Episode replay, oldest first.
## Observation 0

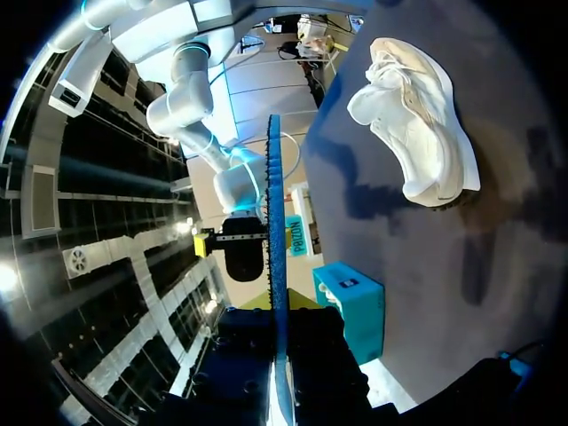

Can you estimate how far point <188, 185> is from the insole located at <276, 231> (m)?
7.21m

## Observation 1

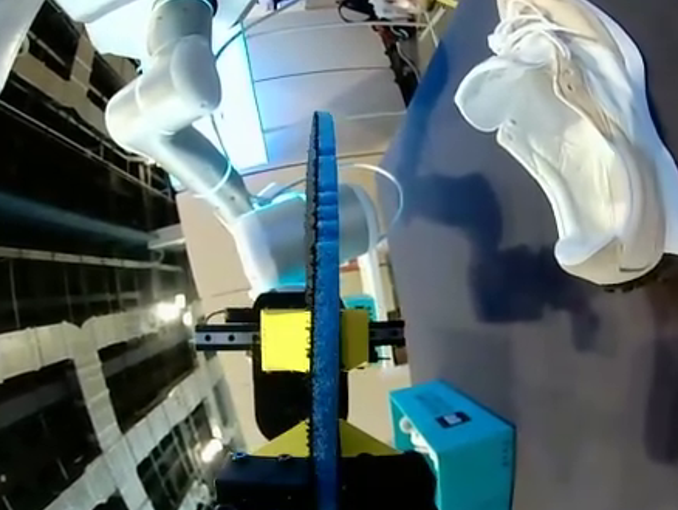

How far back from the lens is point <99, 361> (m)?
4.10m

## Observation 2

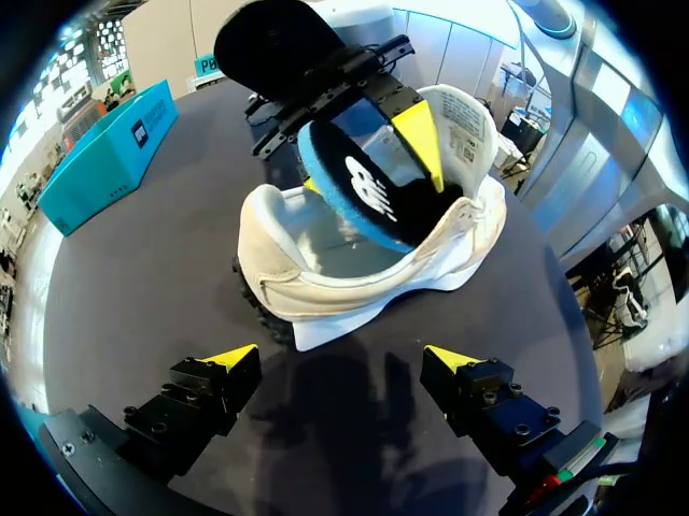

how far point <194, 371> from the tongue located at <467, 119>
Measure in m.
0.17m

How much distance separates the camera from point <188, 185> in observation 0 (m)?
6.28m

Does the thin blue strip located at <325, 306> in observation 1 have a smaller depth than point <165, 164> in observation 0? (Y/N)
Y

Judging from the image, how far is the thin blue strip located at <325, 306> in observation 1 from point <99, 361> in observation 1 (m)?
5.84m

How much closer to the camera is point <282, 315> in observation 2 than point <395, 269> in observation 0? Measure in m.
0.27m

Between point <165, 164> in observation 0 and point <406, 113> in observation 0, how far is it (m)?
7.38m

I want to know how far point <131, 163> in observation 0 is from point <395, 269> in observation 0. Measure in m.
6.20m

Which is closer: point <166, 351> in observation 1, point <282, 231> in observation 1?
point <282, 231> in observation 1

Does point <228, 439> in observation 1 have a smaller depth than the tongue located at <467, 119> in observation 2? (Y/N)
N

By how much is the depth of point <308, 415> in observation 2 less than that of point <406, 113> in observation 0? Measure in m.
0.05m

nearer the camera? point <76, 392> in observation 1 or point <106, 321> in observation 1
point <76, 392> in observation 1

